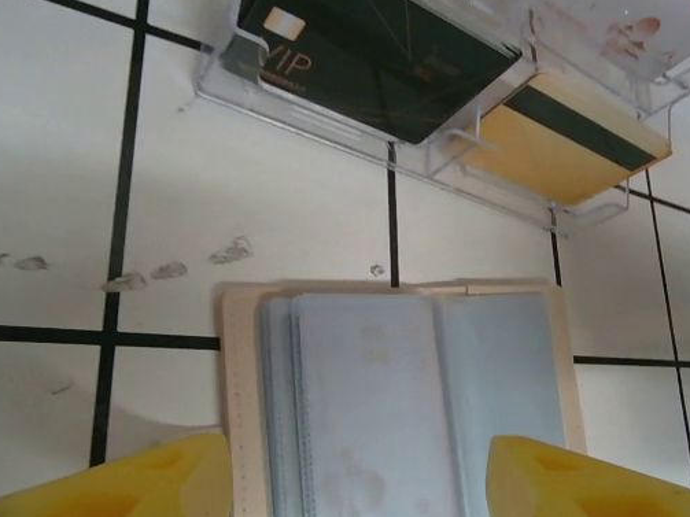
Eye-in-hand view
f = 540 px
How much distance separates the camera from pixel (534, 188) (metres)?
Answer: approx. 0.256 metres
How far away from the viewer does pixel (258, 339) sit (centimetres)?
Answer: approx. 16.8 centimetres
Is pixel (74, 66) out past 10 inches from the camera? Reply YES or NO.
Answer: NO
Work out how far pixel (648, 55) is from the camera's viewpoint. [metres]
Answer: approx. 0.230 metres
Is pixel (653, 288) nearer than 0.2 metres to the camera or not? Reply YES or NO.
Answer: NO
